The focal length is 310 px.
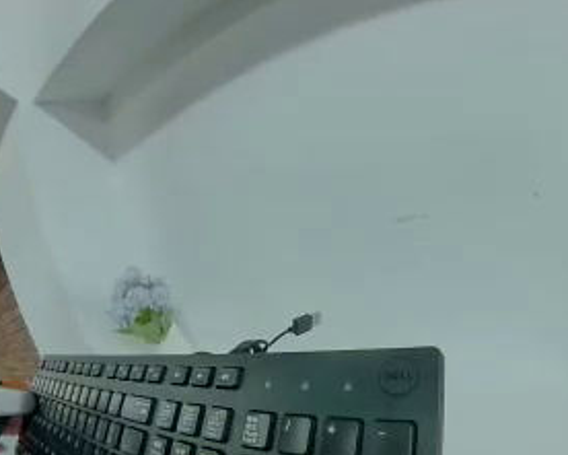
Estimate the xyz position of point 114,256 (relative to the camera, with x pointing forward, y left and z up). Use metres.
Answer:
(0.661, 0.363, -0.046)

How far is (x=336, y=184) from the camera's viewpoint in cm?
48.1

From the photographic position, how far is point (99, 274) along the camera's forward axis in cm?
62.4

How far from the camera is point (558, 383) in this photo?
29.9 cm

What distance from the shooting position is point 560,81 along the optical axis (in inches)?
12.28

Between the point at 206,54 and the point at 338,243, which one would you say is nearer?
the point at 338,243

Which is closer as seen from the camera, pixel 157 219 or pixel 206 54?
pixel 206 54

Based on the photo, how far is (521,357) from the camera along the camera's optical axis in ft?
1.166

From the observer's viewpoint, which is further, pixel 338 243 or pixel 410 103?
pixel 338 243

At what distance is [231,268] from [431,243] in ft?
1.189

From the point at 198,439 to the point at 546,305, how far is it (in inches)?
18.49

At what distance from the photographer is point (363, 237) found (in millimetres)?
469

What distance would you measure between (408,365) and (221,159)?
1.754 feet

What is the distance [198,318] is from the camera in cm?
66.2

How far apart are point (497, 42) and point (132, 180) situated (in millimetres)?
706

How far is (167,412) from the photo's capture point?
0.431 ft

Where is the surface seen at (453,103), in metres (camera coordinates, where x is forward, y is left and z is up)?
(0.387, -0.216, 0.179)

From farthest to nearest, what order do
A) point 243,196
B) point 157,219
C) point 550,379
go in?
point 157,219 → point 243,196 → point 550,379

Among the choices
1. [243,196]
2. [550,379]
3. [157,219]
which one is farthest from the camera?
[157,219]

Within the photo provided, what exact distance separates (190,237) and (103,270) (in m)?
0.197

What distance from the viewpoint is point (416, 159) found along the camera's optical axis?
42.0 cm

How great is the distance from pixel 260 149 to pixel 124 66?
0.385 metres

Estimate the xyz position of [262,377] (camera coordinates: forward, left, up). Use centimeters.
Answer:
(11.9, 1.1, -6.0)
